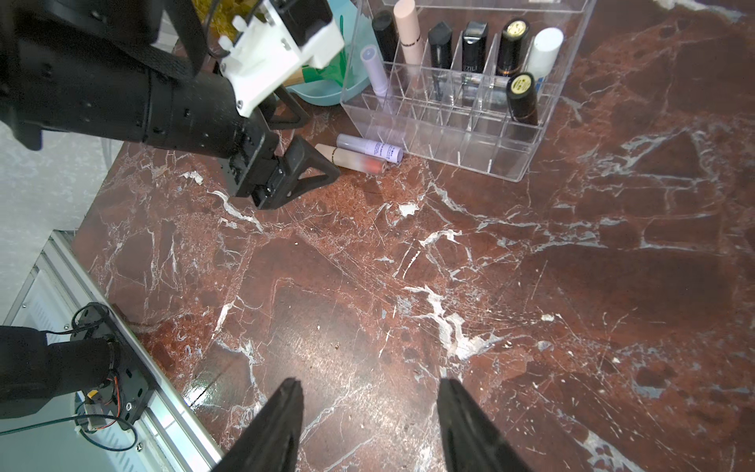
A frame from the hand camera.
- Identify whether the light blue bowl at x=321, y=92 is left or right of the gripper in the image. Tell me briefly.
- To grasp the light blue bowl at x=321, y=92, the jaws have to slide left.
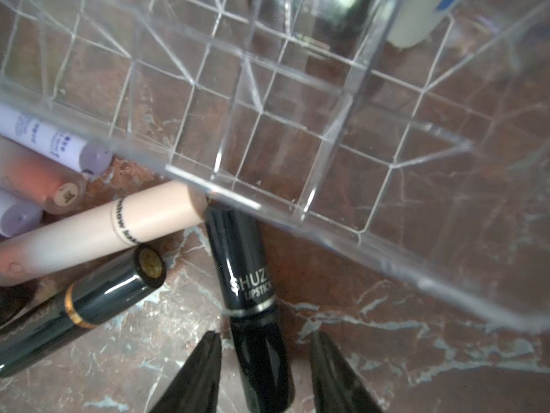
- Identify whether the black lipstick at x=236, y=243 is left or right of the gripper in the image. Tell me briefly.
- To grasp the black lipstick at x=236, y=243, the jaws have to slide left.
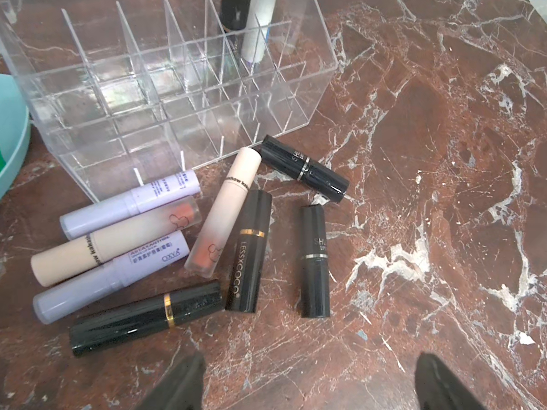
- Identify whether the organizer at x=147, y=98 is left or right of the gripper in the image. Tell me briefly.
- To grasp the organizer at x=147, y=98, the jaws have to slide left.
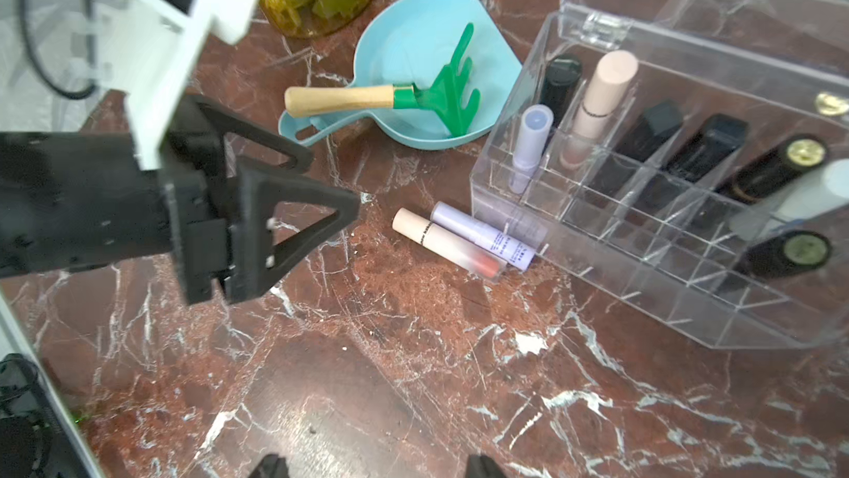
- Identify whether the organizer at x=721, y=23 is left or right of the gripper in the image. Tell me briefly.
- To grasp the organizer at x=721, y=23, the jaws have to slide right.
